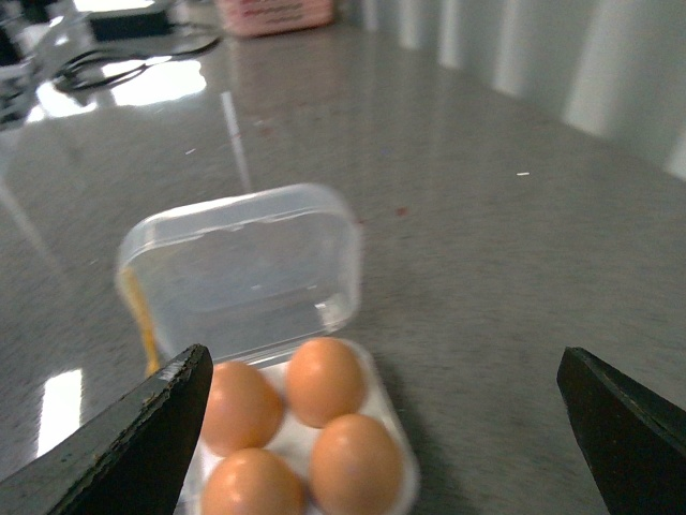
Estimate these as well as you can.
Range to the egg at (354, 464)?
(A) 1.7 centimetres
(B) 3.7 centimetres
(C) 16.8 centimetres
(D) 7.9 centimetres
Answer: C
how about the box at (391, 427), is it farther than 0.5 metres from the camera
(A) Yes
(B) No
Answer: B
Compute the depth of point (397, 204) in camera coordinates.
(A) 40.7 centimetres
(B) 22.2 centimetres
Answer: A
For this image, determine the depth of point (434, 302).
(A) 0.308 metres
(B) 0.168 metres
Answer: A
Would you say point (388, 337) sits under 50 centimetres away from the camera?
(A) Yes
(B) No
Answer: A
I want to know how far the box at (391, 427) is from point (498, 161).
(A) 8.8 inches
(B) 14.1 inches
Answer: B
